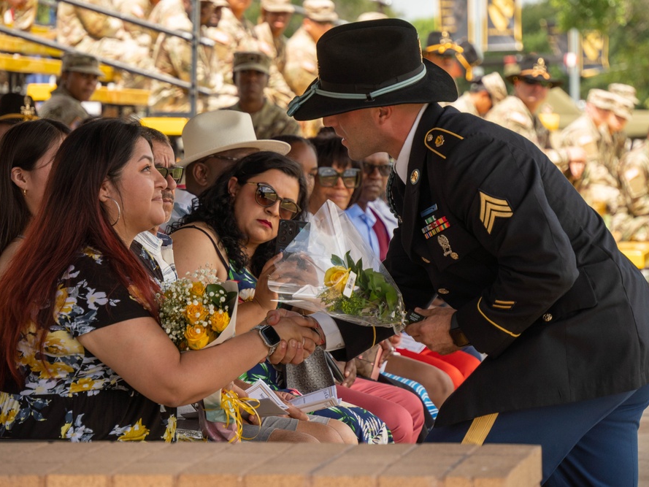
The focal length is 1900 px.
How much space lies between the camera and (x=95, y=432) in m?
5.47

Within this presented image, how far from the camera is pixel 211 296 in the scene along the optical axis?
5.88 m

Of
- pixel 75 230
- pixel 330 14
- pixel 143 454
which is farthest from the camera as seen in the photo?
pixel 330 14

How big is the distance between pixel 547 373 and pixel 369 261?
91 cm

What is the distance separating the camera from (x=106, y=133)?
232 inches

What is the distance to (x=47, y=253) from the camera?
5525 millimetres

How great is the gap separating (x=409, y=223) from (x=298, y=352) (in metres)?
0.72

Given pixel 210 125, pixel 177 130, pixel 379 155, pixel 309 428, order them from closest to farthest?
pixel 309 428, pixel 210 125, pixel 379 155, pixel 177 130

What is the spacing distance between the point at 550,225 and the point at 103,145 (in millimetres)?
1415

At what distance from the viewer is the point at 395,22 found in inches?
240

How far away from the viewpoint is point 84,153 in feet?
19.1

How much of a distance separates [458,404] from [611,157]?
20.2 m

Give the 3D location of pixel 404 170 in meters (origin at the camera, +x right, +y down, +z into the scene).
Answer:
(0.26, -0.24, 6.13)

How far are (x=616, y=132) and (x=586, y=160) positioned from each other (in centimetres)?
365

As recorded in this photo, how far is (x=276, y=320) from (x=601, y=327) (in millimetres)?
1176

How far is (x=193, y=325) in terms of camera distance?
554 centimetres

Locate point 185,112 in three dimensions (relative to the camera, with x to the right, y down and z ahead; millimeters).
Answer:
(-1498, -1404, 20411)

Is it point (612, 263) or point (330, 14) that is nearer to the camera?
point (612, 263)

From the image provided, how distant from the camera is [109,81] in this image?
24.6 metres

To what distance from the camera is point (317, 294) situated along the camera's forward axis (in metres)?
6.24

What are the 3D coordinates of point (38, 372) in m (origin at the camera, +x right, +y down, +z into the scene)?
(-0.83, 0.37, 5.53)

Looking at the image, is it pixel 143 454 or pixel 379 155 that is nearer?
pixel 143 454
